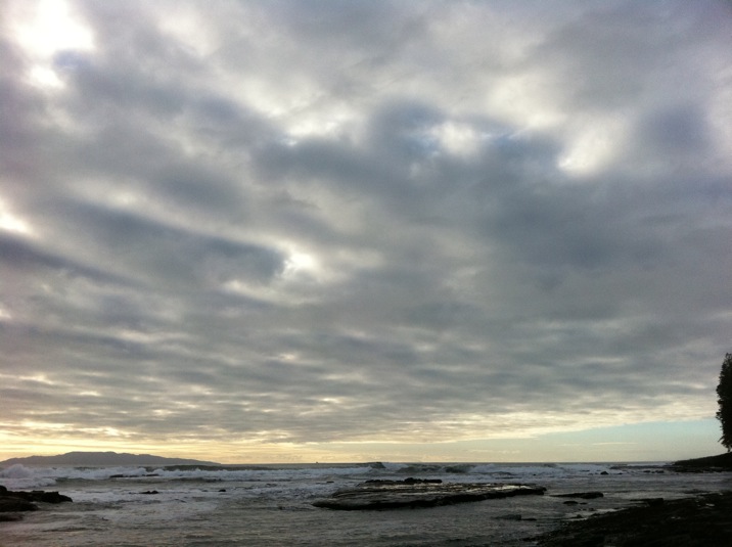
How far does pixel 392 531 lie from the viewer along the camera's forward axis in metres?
23.8

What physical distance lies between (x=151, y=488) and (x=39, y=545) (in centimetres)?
4699

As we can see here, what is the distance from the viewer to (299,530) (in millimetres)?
24844

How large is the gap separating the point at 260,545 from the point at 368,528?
647cm

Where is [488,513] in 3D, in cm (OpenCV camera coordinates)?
(729, 1433, 3094)

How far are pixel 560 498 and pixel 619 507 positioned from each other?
10493mm

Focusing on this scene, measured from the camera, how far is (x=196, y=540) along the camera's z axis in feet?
71.4

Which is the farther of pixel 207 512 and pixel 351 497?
pixel 351 497

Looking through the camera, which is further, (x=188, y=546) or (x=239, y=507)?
(x=239, y=507)

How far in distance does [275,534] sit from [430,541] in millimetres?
7391

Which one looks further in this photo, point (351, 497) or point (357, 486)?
point (357, 486)

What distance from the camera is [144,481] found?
257 feet

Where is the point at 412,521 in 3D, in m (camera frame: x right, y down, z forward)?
(2.44, 13.04, 27.22)

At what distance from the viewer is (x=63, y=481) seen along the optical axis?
251ft

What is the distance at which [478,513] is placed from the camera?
31.0m

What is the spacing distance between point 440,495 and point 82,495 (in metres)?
34.9

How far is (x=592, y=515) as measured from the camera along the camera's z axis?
26.7 meters

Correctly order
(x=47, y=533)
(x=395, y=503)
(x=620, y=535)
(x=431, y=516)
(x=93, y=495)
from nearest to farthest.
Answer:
1. (x=620, y=535)
2. (x=47, y=533)
3. (x=431, y=516)
4. (x=395, y=503)
5. (x=93, y=495)

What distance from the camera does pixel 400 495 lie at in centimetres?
4119

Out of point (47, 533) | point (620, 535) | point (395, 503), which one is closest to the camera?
point (620, 535)

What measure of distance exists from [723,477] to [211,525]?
199ft

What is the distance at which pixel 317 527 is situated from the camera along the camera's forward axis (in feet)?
84.9

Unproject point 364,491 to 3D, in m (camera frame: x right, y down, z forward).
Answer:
(-0.14, 19.62, 46.72)
